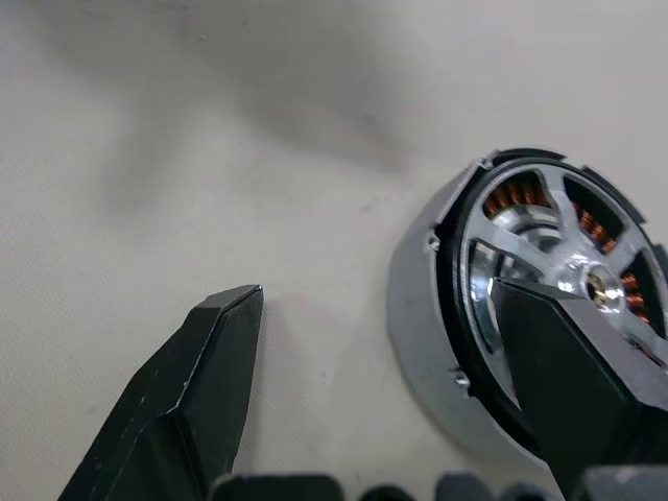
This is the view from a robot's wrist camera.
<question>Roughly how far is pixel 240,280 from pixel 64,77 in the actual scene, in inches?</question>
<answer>Roughly 2.9 inches.</answer>
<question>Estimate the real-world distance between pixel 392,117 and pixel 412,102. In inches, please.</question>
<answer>0.4 inches or so.</answer>
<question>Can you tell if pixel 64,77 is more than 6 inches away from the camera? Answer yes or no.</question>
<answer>no</answer>
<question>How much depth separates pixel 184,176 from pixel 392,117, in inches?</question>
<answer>Estimated 1.2 inches.</answer>
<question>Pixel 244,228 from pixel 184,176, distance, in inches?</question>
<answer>That's roughly 0.9 inches.</answer>
